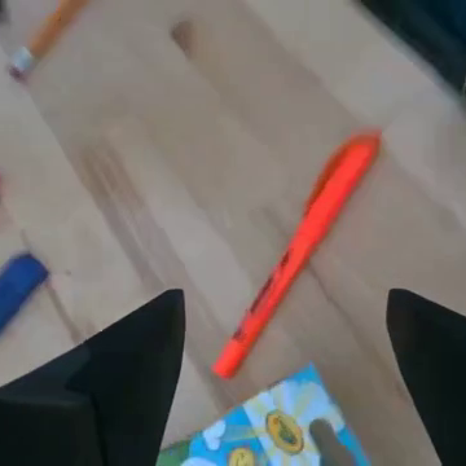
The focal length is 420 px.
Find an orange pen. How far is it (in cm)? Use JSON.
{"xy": [299, 253], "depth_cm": 19.4}
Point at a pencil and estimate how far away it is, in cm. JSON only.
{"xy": [55, 25], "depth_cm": 28.0}
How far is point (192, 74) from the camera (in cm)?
24.5
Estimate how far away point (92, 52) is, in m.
0.267
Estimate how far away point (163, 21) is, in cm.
26.1
